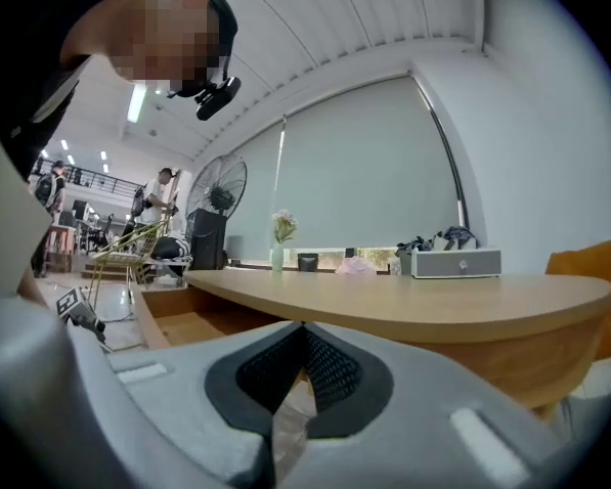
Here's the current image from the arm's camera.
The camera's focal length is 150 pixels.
Operator: What distance separates point (400,171) from the camera? A rough figure will do.
Robot: 1034 millimeters
Operator: Point (421,181) — depth? A rough figure will do.
Robot: 949 millimeters
Operator: From this vantage point, how far off is point (387,194)? A rough figure will do.
Robot: 1077 millimeters
Operator: depth of point (400,214)
A rough figure will do.
Robot: 1016 millimeters
Operator: In this image, which is closer: point (360,197) or point (271,204)?
Robot: Point (360,197)
Operator: How long would a straight line from point (387,194) to point (360,197) be? A rough figure will do.
Robot: 209 millimeters
Operator: Estimate the distance between the camera and point (232,220). A rough figure will do.
Robot: 2077 millimeters
